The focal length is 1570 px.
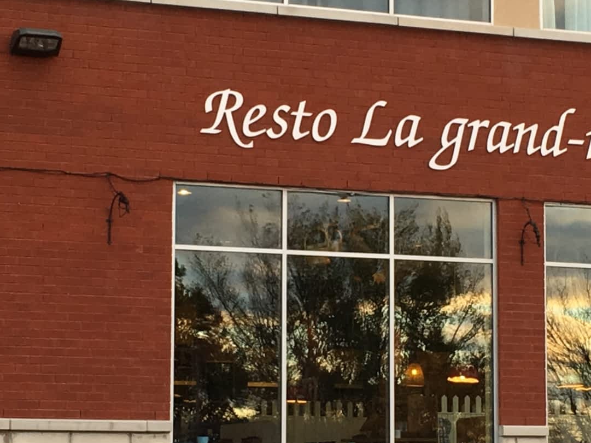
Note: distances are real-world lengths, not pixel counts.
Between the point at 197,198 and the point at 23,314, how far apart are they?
2.22 m

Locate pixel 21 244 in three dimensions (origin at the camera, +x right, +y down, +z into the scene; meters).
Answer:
(-2.76, 0.23, 15.85)

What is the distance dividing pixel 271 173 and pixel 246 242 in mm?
789

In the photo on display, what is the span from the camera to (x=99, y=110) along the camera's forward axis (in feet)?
53.3

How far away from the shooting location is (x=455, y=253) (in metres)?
17.4

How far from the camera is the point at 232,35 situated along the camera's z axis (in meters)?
16.9

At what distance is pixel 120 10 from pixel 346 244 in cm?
346

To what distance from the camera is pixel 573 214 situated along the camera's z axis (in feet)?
58.8

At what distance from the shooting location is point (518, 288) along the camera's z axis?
1742cm

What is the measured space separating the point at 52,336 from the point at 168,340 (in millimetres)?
1204

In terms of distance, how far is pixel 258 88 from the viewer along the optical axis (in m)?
16.9

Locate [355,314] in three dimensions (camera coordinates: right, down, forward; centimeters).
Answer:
(65, 101, 1694)

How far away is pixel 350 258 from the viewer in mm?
16976

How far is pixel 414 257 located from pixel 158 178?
2981mm

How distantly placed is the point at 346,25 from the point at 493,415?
4.60 m

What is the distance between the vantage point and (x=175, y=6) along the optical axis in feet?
54.7

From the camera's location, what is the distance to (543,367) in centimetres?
1747

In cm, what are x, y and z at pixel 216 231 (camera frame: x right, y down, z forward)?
(-84, 11, 1659)
